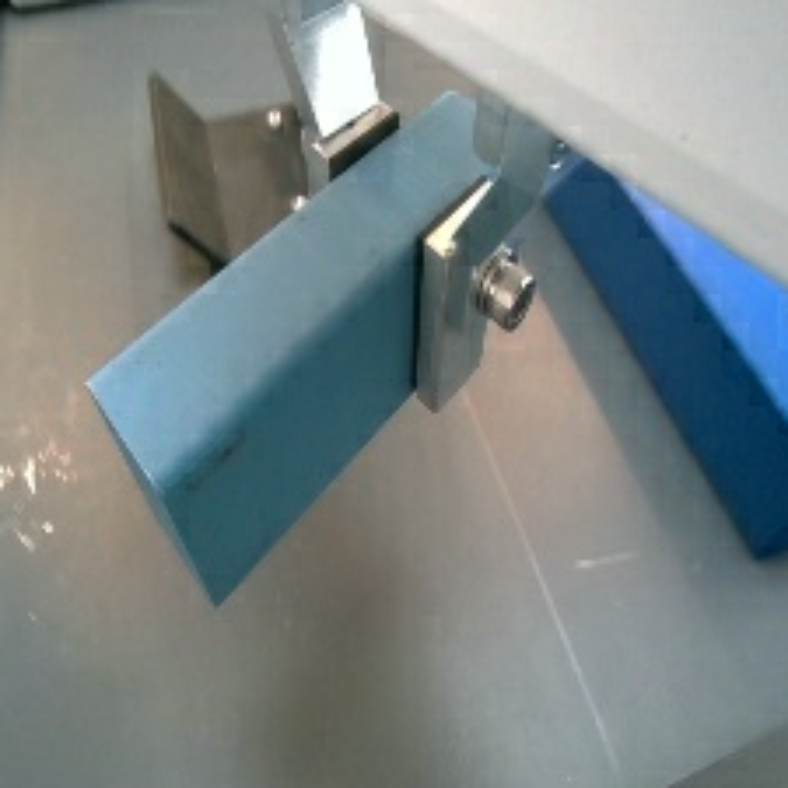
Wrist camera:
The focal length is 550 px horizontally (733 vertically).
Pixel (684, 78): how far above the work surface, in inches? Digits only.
7.3

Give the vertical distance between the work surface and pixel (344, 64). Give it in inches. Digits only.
5.7

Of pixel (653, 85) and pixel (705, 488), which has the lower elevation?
pixel (705, 488)

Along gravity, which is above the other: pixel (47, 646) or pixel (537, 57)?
pixel (537, 57)

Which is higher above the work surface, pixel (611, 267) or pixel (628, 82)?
pixel (628, 82)

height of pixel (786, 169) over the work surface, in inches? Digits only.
7.2

